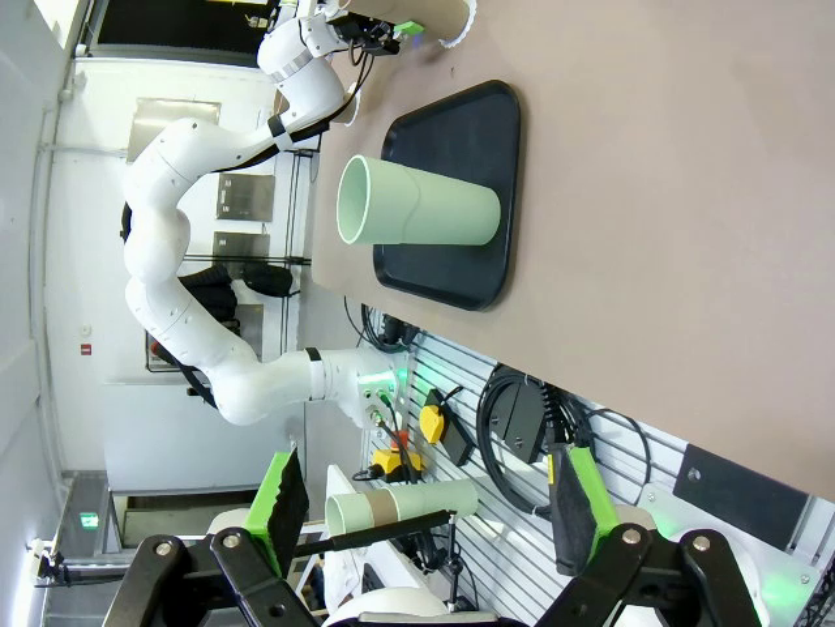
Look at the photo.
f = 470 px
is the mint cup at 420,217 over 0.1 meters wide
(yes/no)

no

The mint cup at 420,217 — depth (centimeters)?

44.7

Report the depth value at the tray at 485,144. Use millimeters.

513

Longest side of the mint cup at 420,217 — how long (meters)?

0.173

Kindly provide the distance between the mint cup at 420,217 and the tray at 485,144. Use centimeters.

14.5

